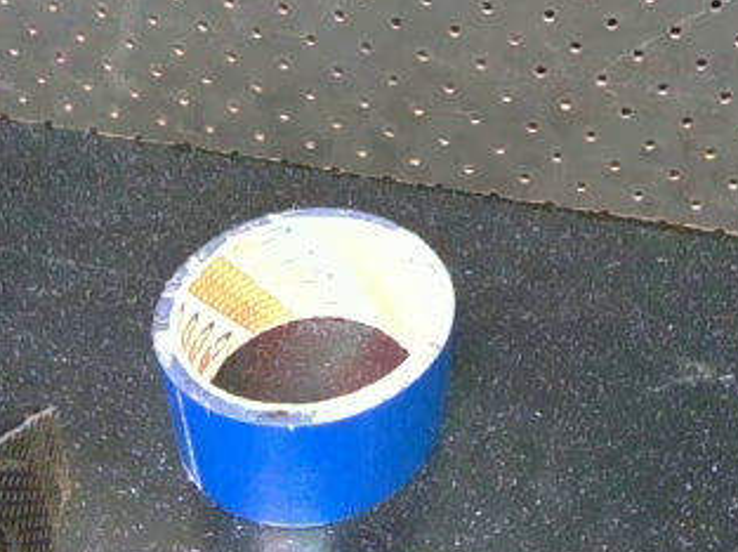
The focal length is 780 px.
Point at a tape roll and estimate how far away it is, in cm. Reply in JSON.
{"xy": [307, 439], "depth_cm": 20.3}
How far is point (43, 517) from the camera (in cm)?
9.0
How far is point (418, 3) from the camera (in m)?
0.325
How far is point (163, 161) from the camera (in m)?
0.373
